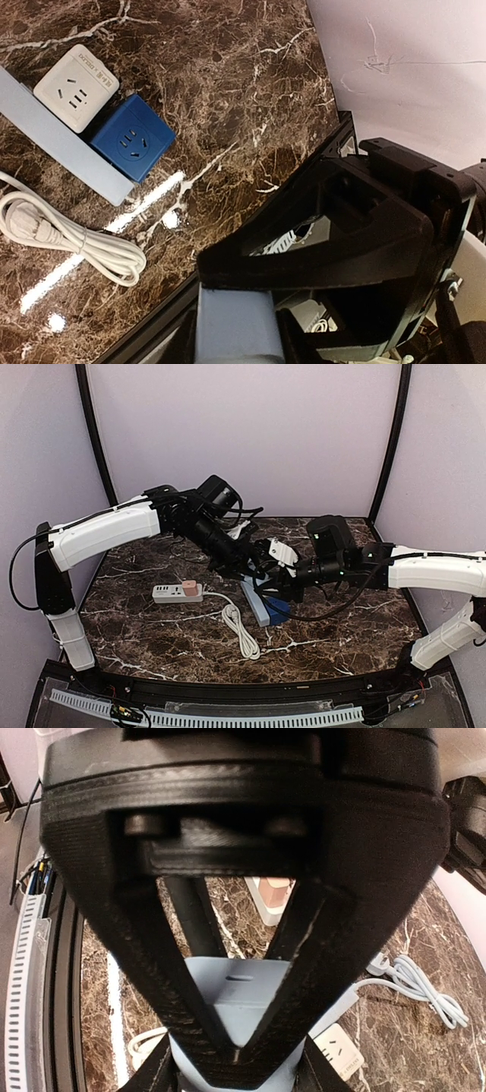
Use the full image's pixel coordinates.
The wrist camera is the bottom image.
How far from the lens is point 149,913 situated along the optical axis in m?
0.046

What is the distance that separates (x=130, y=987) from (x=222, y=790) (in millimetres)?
318

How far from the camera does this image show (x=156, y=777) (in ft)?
0.102

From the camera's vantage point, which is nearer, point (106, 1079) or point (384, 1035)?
point (106, 1079)

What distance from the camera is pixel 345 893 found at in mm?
36

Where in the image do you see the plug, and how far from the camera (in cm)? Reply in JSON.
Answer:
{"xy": [378, 964], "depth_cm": 32.5}

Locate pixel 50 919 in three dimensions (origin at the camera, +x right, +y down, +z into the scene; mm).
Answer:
(-288, 13, 335)

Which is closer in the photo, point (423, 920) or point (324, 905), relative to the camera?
point (324, 905)

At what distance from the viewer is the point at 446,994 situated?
32.5 centimetres

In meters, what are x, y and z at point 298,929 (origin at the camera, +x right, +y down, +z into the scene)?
(0.024, 0.007, 0.097)

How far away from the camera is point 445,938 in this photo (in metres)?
0.390

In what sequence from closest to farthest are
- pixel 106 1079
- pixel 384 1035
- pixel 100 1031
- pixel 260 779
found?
pixel 260 779 → pixel 106 1079 → pixel 100 1031 → pixel 384 1035

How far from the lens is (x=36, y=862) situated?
1.295 feet

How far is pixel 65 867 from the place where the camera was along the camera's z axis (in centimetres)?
3.7

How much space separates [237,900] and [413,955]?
0.310 meters

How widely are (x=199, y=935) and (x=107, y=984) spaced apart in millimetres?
270

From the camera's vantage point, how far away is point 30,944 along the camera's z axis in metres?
0.305
